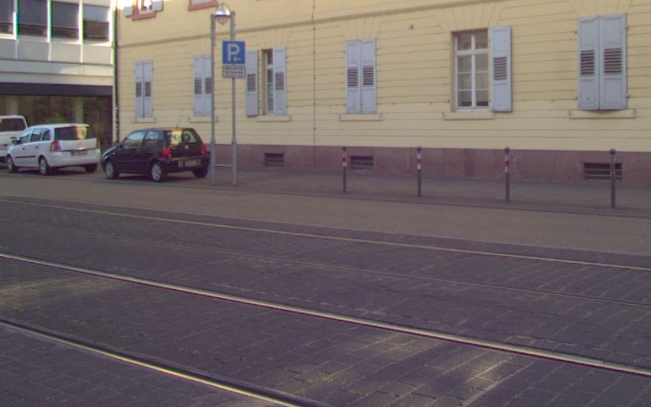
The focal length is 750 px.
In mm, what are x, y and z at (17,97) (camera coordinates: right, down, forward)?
(-15933, -5363, 39510)

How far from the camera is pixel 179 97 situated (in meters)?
26.4

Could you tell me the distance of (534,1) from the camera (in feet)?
55.5

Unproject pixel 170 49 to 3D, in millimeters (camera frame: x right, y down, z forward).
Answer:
(-5487, -5319, 26557)

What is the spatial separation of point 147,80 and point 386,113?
11.3 metres

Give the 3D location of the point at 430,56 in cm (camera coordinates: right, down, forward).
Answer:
(273, -369, 1906)

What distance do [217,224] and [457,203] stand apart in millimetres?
4952

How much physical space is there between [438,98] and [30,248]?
1213 centimetres

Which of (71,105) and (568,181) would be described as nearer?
(568,181)

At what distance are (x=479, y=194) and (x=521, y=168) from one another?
2.53m

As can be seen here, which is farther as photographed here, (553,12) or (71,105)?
(71,105)

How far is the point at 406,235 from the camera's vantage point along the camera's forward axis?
1042 cm

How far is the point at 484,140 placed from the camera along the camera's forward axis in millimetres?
18161

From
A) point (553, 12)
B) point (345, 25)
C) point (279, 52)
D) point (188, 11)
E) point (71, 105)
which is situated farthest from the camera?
point (71, 105)

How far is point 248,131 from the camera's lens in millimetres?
24062

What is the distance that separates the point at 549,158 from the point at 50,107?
3794 cm

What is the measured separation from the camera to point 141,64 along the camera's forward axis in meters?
27.9

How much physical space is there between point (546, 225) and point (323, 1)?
1240 cm

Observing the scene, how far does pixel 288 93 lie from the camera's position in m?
22.7

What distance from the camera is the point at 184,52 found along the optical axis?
26030 mm

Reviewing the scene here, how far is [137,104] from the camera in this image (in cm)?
2814

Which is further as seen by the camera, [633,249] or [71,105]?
[71,105]

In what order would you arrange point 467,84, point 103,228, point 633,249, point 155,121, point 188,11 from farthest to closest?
point 155,121 > point 188,11 > point 467,84 > point 103,228 > point 633,249
